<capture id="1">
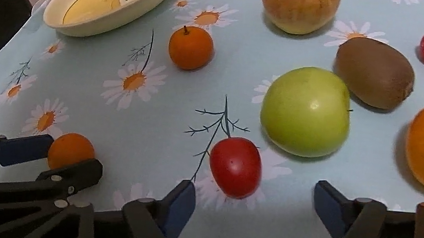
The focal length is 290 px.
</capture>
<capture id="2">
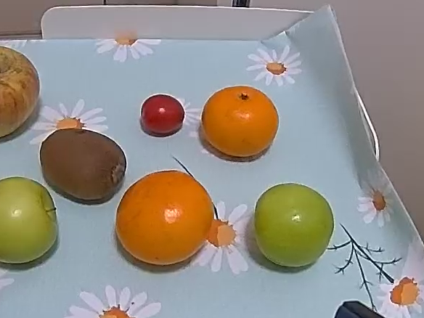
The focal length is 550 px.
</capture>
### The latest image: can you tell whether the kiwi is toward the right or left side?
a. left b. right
a

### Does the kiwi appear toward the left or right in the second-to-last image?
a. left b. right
b

